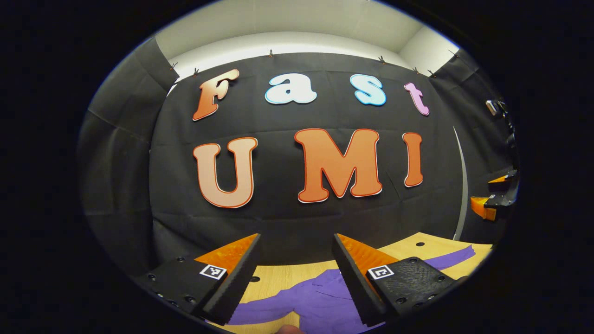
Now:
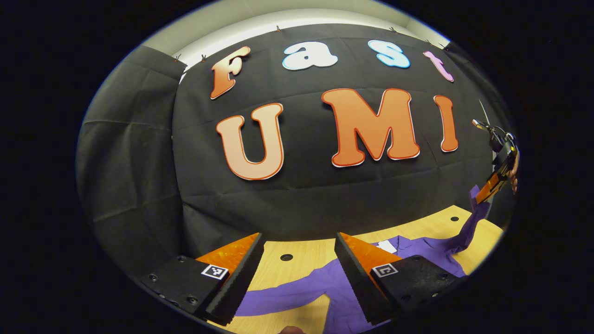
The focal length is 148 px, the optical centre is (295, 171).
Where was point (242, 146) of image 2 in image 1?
[215, 174]
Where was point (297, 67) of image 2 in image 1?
[278, 101]
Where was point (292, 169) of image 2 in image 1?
[260, 202]
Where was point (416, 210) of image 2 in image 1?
[379, 240]
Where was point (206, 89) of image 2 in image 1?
[190, 109]
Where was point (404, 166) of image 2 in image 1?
[366, 201]
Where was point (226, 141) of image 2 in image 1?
[201, 166]
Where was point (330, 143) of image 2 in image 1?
[298, 181]
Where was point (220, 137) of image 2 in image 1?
[195, 161]
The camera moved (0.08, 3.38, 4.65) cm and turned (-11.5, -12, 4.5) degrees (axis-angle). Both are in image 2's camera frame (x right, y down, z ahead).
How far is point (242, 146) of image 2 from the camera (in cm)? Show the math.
In image 1: (215, 174)
Lens distortion: too large to triangulate
Estimated depth ≈ 59.6 cm
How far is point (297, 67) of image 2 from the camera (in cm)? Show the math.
In image 1: (278, 101)
Lens distortion: too large to triangulate
Estimated depth ≈ 48.3 cm
